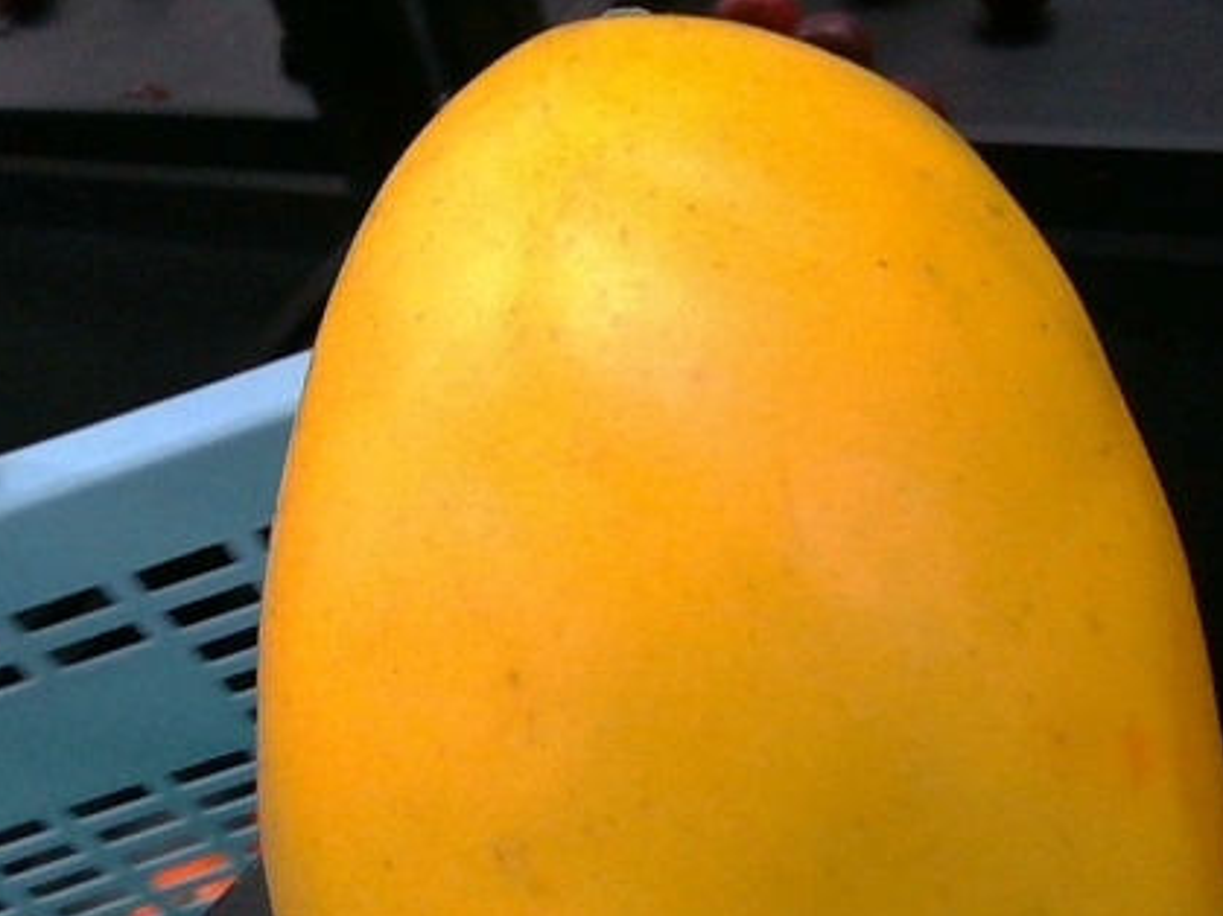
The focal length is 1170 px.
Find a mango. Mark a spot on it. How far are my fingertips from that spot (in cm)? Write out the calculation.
Where the fingertips would meet: pixel (746, 762), depth ≈ 10.0 cm
Mango: pixel (742, 666), depth ≈ 6.0 cm
Forward = object depth - fingertip depth = 6.0 - 10.0 = -4.0 cm
Right of the fingertips ≈ -0.3 cm
Down from the fingertips ≈ -1.4 cm
Total distance = √(forward² + right² + down²) = √((-4.0)² + (-0.3)² + (-1.4)²) = 4.2 cm
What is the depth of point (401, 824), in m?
0.062
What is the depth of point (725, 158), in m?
0.066
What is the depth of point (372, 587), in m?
0.064
